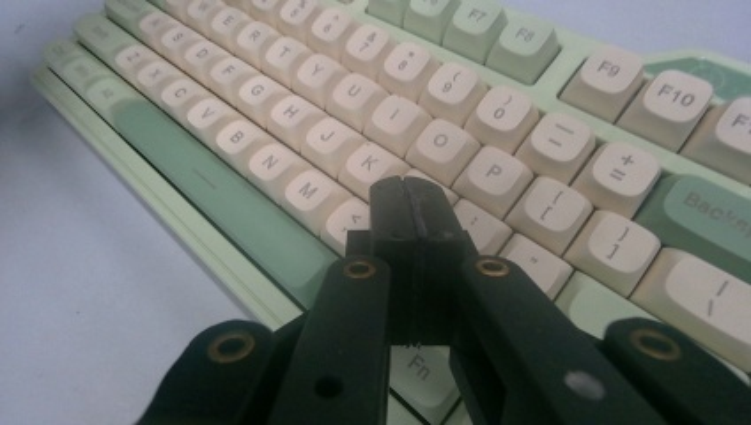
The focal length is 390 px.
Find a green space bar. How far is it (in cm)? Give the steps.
Location: (208, 181)
Endpoints: (206, 215), (239, 176)
Span in the image = √((239 - 206)² + (215 - 176)²) = 51 px
Actual span ≈ 1.7 cm
Depth = focal length × actual span / span in the image = 390 × 1.7 / 51 = 13.0 cm
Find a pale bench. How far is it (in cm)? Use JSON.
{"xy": [80, 291], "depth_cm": 15.4}
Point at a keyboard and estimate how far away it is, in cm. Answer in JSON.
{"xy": [496, 169], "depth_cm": 11.3}
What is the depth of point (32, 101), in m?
0.21
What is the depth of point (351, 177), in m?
0.12
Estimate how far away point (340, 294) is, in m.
0.07
